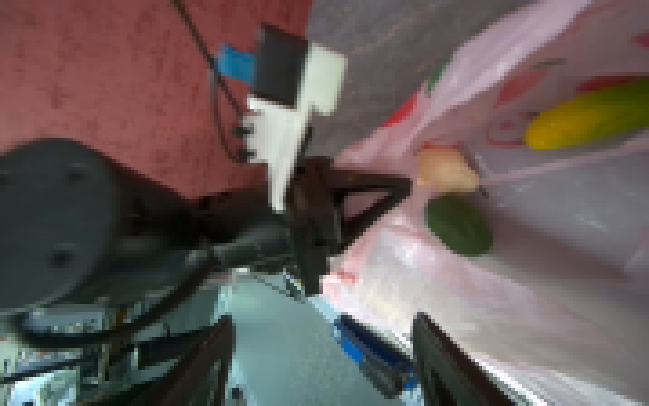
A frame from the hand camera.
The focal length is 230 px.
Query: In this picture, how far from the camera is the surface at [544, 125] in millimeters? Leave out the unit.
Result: 259
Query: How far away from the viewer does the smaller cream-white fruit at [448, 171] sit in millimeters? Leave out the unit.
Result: 301
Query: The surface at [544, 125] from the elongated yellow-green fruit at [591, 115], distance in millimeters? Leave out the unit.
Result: 35
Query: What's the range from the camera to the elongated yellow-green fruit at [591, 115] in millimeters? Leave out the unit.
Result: 233
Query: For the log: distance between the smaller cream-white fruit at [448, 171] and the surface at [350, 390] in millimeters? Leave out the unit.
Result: 405
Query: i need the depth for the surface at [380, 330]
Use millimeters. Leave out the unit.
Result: 394
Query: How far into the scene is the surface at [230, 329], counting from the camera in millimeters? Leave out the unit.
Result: 92
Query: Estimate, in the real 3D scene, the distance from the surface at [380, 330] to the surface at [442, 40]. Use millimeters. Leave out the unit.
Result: 474
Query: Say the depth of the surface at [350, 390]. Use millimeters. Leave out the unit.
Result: 424
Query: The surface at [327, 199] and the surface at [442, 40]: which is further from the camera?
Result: surface at [442, 40]
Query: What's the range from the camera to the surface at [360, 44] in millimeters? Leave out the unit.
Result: 509
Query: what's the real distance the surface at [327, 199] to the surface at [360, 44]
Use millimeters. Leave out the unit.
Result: 497
